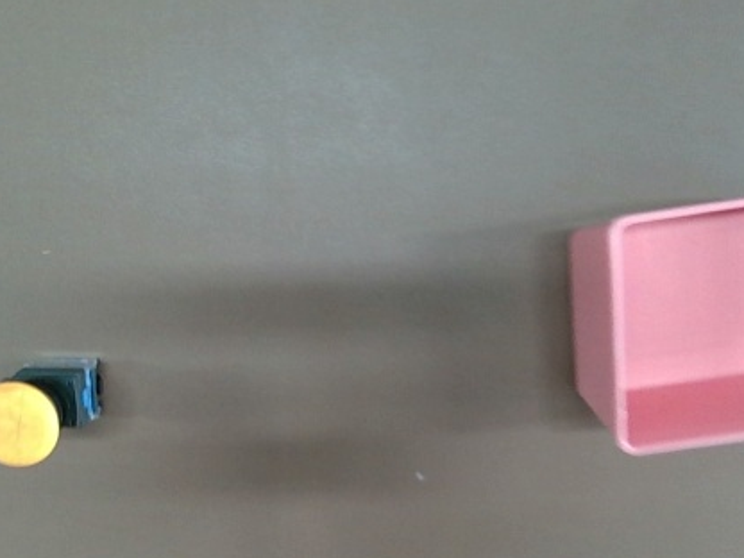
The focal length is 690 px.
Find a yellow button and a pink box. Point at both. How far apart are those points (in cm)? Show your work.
Yellow button: pixel (13, 414), depth ≈ 30.3 cm
Pink box: pixel (728, 315), depth ≈ 37.3 cm
Gap in the image plane ≈ 36.1 cm
Depth gap = 37.3 − 30.3 = 7.0 cm
Straight-line distance = √(gap in the image plane² + depth gap²) = √(36.1² + 7.0²) = 36.8 cm
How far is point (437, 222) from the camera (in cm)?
36.3
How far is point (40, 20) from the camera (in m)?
0.338
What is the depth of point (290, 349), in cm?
37.8
